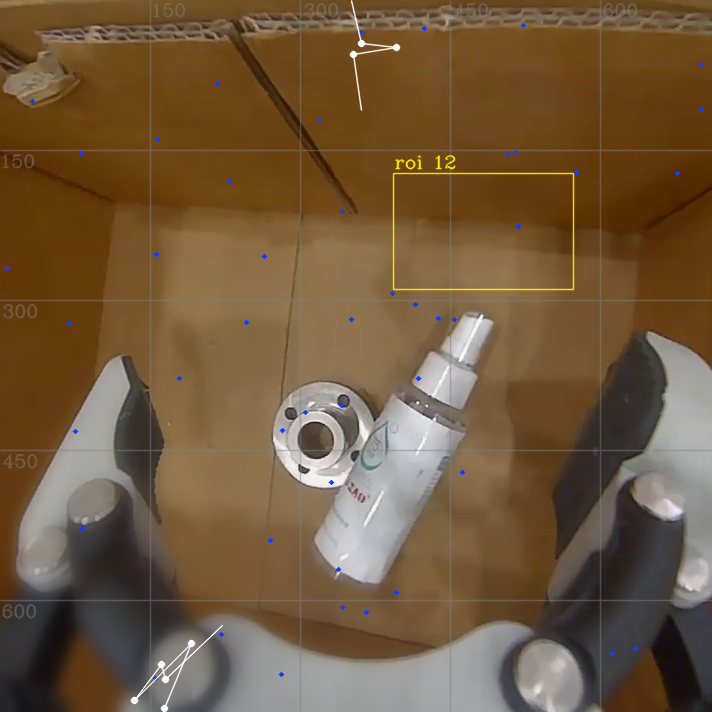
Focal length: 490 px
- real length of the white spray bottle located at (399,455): 5 inches
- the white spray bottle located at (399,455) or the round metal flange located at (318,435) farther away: the round metal flange
